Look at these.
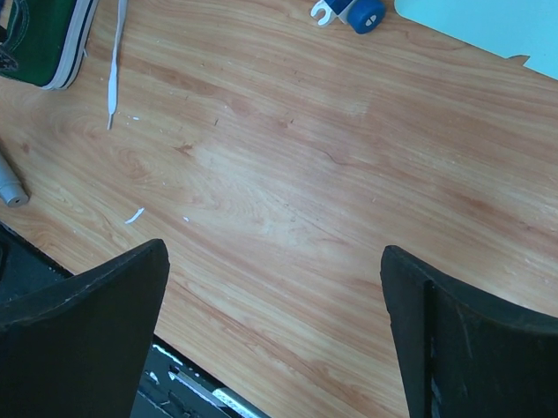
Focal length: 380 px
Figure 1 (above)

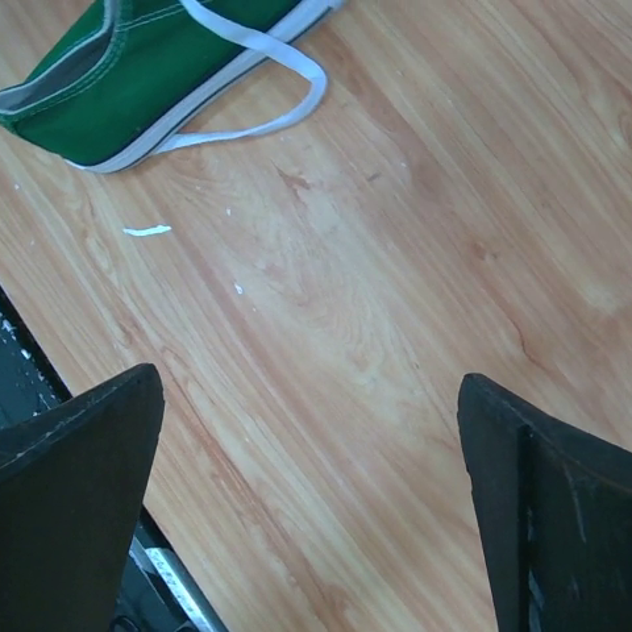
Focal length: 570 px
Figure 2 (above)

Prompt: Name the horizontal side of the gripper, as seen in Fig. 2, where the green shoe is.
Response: Left.

